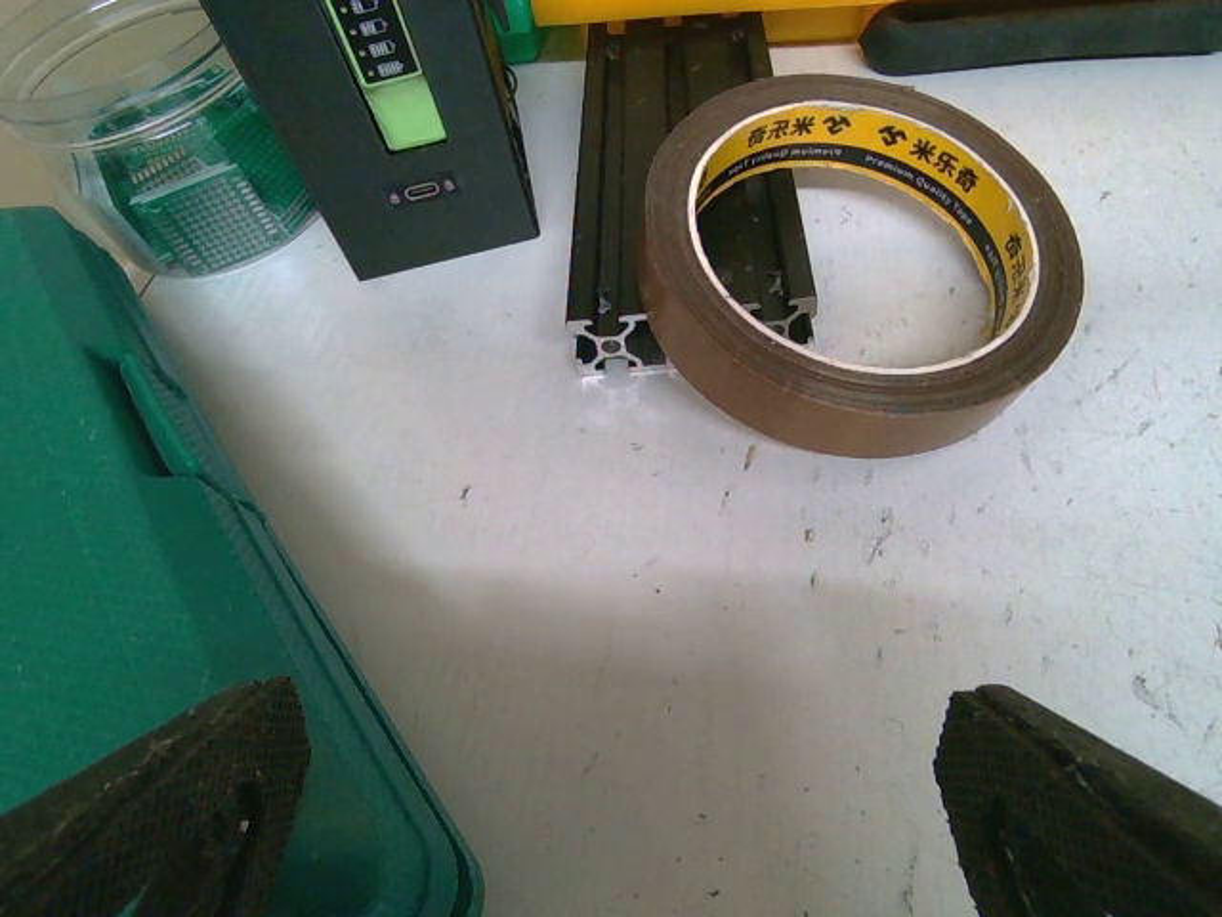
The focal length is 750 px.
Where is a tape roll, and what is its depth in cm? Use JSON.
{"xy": [884, 132], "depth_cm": 18.5}
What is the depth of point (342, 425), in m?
0.20
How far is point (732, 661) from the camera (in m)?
0.15
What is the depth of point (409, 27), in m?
0.17
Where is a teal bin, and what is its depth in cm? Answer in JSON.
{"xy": [155, 593], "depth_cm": 11.9}
